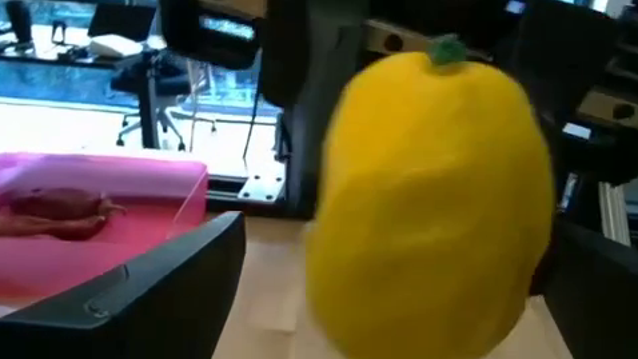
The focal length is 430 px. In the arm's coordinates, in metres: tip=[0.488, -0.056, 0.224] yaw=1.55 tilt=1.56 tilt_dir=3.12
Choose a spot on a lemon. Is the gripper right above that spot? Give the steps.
Lemon: pixel (430, 206)
Spot straight below the gripper: below the picture
Offset right in the picture ≈ 0.002 m
Offset up in the picture ≈ -0.032 m, after correcting for the viewing angle (in raw pixels, the point is above the landing spot)
Picture right, in the arm's axes = (cos(yaw), sin(yaw)) = (cos(1.55), sin(1.55)) = (0.021, 1.000)
Picture up, in the arm's axes = (-sin(yaw), cos(yaw)) = (-1.000, 0.021)
Move = offset right × picture right + offset up × picture up = 0.002 × (0.021, 1.000) + (-0.032) × (-1.000, 0.021) = (0.032, 0.001) m
New position = tip + move = (0.488, -0.056) + (0.032, 0.001) = (0.520, -0.055) m
Distance to move = √(0.032² + 0.001²) = 0.032 m
Lined up (within 0.02 m)? 0.032 ≥ 0.02, so no
